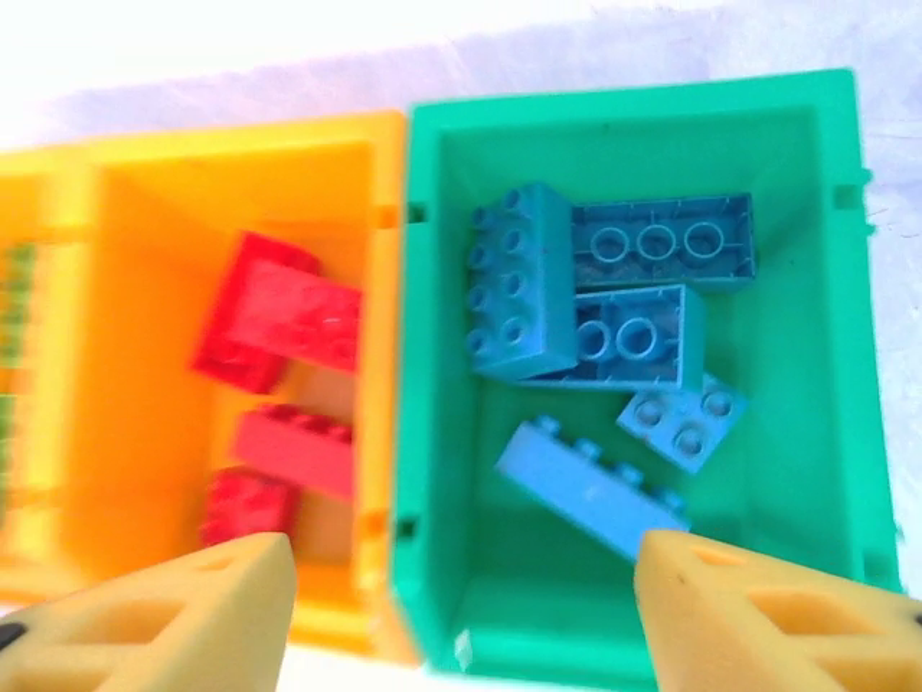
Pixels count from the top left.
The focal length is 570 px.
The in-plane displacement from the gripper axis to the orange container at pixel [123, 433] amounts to 12.2cm left and 4.5cm down.
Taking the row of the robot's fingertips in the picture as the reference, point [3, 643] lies below it.
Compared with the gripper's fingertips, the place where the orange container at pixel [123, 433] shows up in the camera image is higher.
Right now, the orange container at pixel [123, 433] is 16.4cm from the gripper tips.
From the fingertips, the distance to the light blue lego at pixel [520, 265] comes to 11.6cm.
